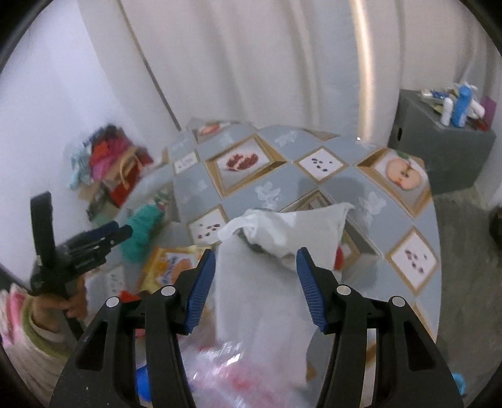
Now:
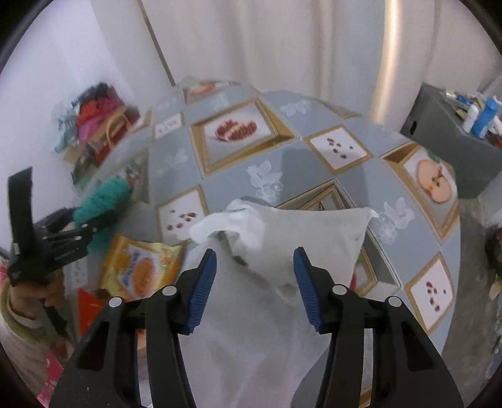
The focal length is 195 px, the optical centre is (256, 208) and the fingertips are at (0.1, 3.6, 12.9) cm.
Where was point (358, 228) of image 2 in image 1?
[339, 218]
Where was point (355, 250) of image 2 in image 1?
[337, 233]
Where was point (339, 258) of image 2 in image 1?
[326, 238]
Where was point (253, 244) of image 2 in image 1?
[264, 234]
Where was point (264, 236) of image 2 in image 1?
[271, 228]
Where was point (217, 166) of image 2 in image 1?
[231, 189]
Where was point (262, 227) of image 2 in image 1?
[269, 222]
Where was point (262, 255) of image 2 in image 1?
[271, 242]
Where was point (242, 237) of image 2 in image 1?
[255, 229]
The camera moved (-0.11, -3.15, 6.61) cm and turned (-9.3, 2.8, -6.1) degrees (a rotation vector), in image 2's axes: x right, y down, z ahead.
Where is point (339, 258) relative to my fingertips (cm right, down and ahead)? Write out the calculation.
In image 1: (326, 238)
Lens distortion: small
Corrected for the turn = (326, 238) rotated by (9.3, -2.8, 6.1) degrees = (313, 212)
Parallax in y = 212 - 258 = -46 px
Pixels from centre = 212 - 208 = 4 px
Depth = (focal length × move down - pixels from centre × move ahead) / parallax = (195 × (-3.15) - 4 × 6.61) / (-46) = (-614.25 - 26.44) / (-46) = -640.69 / (-46) = 13.9 cm
Right of the camera ≈ 6.5 cm
Down from the camera ≈ 3.8 cm
From the fingertips = (right, down, depth) - fingertips = (6.5, 3.8, 13.9) - (0.1, 3.6, 12.9) = (6.4, 0.2, 1.0) cm
Between the fingers? no
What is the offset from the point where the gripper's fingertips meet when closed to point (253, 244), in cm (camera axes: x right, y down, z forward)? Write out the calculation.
In image 1: (264, 234)
Lens distortion: small
Corrected for the turn = (264, 234) rotated by (9.3, -2.8, 6.1) degrees = (253, 202)
Parallax in y = 202 - 244 = -42 px
Pixels from centre = 202 - 208 = -6 px
Depth = (focal length × move down - pixels from centre × move ahead) / parallax = (195 × (-3.15) - (-6) × 6.61) / (-42) = (-614.25 - (-39.66)) / (-42) = -574.59 / (-42) = 13.7 cm
Right of the camera = (x - centre x) × depth / focal length = (253 - 256) × 13.7 / 195 = -0.2 cm
Down from the camera = (y - centre y) × depth / focal length = (244 - 208) × 13.7 / 195 = 2.5 cm
From the fingertips = (right, down, depth) - fingertips = (-0.2, 2.5, 13.7) - (0.1, 3.6, 12.9) = (-0.3, -1.1, 0.8) cm
Between the fingers? maybe
